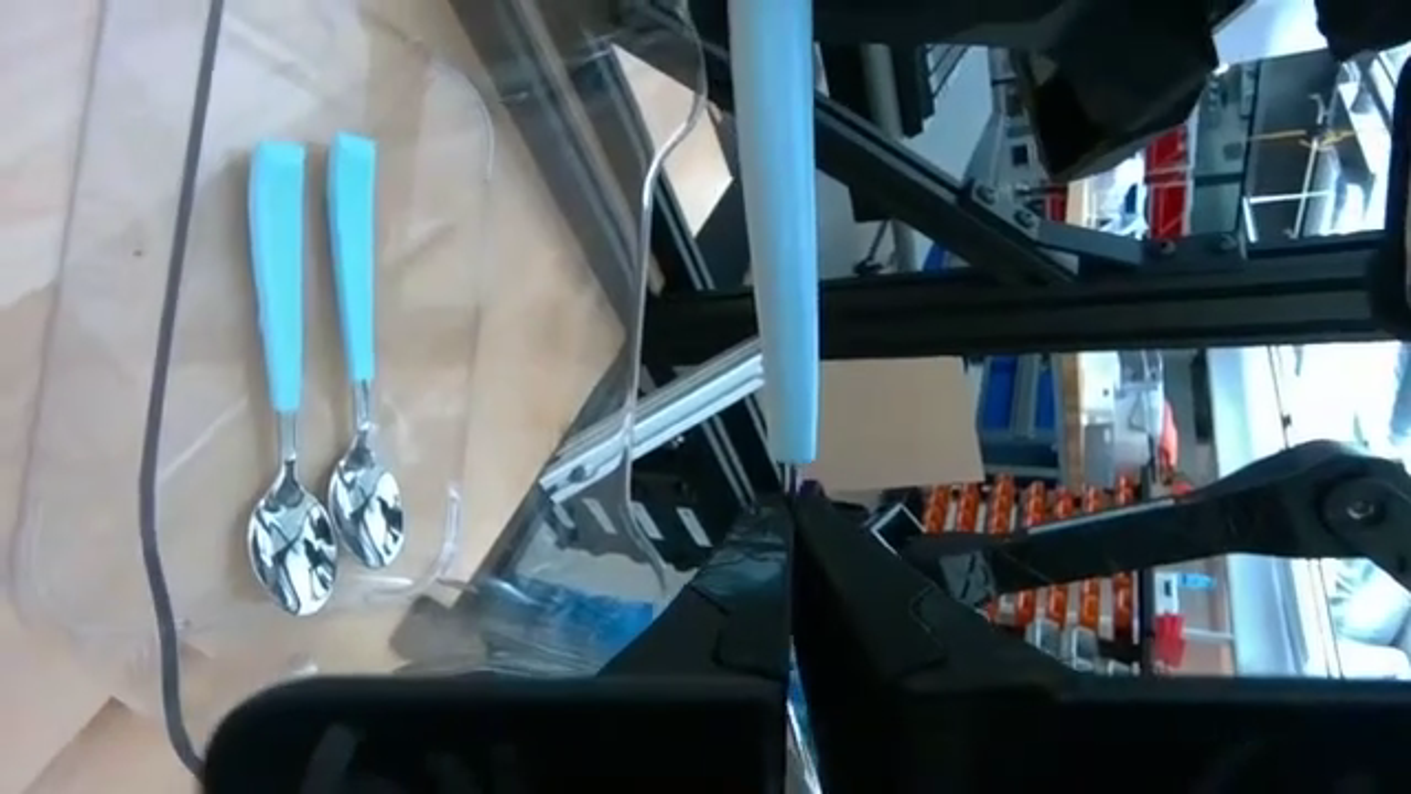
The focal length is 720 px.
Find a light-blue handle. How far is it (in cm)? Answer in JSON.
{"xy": [276, 162], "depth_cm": 23.6}
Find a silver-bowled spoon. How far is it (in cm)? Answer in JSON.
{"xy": [364, 495], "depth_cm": 27.6}
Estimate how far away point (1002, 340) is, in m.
0.338
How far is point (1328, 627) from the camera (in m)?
3.068
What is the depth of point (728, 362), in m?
0.390
